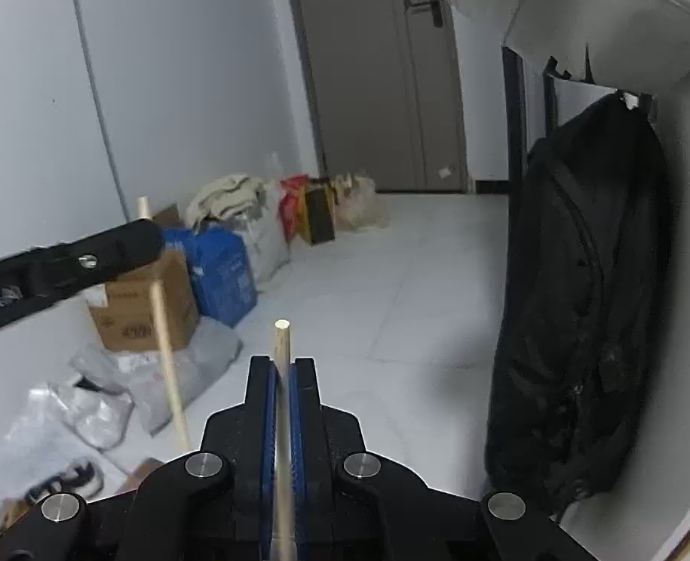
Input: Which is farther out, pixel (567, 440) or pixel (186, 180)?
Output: Pixel (186, 180).
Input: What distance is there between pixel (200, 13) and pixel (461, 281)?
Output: 1.46 m.
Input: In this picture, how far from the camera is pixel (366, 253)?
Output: 1.89 m.
